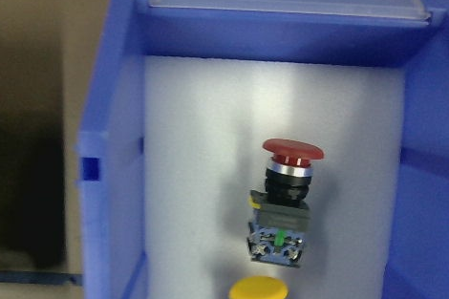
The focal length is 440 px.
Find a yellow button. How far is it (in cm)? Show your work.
Pixel: (258, 294)
Opposite edges: (228, 294), (287, 294)
Apparent size = 287 − 228 = 59 px
Actual size ≈ 4.2 cm
Distance = focal length × actual size / apparent size = 440 × 4.2 / 59 = 31.3 cm
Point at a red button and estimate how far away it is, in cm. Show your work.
Pixel: (289, 152)
Opposite edges: (265, 148), (323, 158)
Apparent size = √((323 − 265)² + (158 − 148)²) = 59 px
Actual size ≈ 3.9 cm
Distance = focal length × actual size / apparent size = 440 × 3.9 / 59 = 29.1 cm
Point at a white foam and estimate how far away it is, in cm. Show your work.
Pixel: (213, 109)
Opposite edges: (146, 234), (388, 241)
Apparent size = √((388 − 146)² + (241 − 234)²) = 242 px
Actual size ≈ 18.0 cm
Distance = focal length × actual size / apparent size = 440 × 18.0 / 242 = 32.7 cm
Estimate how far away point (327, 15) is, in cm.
25.2
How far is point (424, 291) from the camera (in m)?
0.279
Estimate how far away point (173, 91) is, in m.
0.307
